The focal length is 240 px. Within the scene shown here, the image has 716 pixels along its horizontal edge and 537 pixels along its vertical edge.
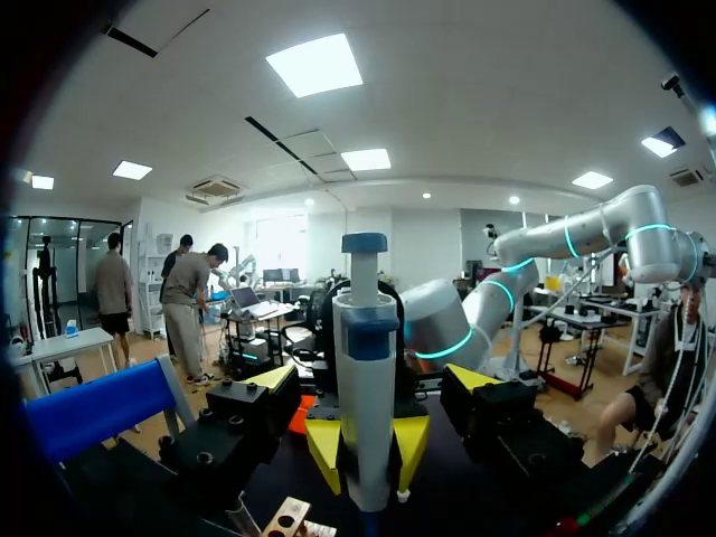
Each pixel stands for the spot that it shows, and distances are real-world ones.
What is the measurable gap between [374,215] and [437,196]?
157.8 centimetres

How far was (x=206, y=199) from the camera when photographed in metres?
3.73

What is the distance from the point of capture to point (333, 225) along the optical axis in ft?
17.61

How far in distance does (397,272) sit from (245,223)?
13.787ft

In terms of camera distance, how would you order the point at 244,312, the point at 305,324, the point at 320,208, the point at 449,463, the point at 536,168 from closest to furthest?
the point at 449,463 < the point at 244,312 < the point at 305,324 < the point at 536,168 < the point at 320,208

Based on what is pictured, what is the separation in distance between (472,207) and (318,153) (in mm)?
3651

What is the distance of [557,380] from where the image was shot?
161.8 centimetres

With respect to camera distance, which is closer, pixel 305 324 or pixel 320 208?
pixel 305 324

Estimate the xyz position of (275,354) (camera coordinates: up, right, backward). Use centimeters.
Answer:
(-90.1, -112.5, -262.1)

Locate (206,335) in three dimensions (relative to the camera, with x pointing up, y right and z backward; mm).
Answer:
(-968, -2831, -3359)

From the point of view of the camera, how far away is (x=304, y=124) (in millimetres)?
2018

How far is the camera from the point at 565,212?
13.387 feet

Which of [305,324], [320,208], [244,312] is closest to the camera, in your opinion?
[244,312]

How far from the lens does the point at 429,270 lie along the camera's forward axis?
16.904ft

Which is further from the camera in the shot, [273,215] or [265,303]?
[273,215]

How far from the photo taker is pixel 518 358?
2016 mm

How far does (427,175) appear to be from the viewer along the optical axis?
3.52m

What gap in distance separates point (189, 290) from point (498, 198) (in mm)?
5182

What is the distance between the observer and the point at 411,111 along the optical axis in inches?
72.59

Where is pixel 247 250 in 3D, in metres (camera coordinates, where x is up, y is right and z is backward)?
(0.780, -3.197, -5.672)

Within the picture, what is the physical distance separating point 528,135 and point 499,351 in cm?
283.2

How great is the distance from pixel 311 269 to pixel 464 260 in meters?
3.55

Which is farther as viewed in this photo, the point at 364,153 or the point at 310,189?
the point at 310,189
